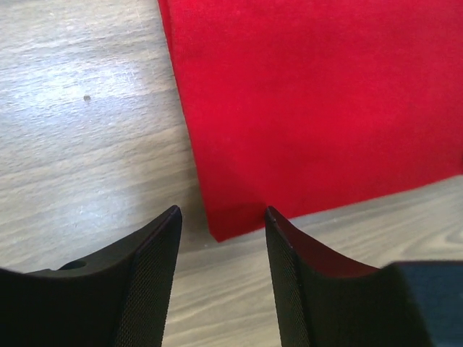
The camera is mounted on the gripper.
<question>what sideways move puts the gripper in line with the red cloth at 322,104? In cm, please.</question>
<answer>right: 5.2 centimeters</answer>
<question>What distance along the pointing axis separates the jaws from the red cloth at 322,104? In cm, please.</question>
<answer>4.1 centimeters</answer>
